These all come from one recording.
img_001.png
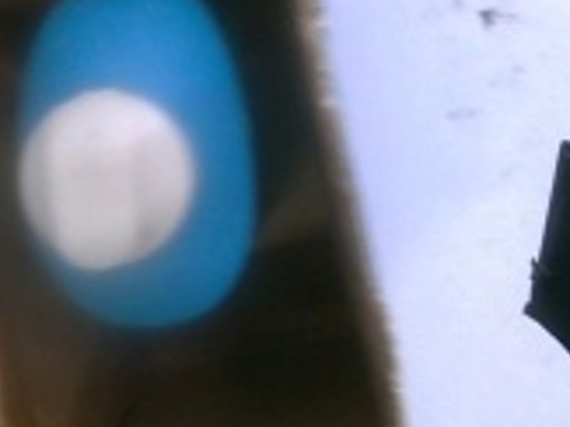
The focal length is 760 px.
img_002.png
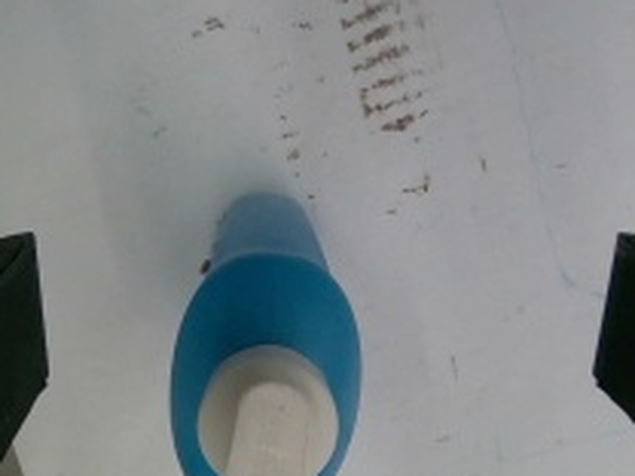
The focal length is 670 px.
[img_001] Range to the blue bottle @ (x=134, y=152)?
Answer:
0.135 m.
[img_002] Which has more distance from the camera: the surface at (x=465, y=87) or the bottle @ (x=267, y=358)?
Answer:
The surface at (x=465, y=87).
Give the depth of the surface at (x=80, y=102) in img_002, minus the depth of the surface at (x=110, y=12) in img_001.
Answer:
0.156 m.
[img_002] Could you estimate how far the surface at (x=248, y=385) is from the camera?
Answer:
0.145 m.
